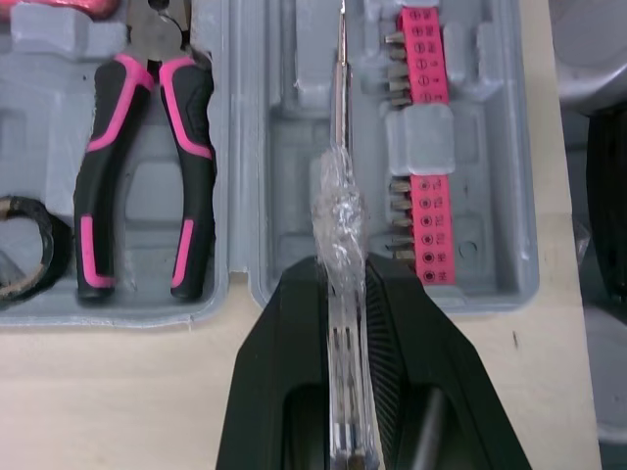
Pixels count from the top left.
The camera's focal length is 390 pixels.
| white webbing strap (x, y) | not in frame |
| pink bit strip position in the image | x=423, y=59 |
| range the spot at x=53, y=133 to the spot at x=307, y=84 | 4 in |
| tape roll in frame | yes |
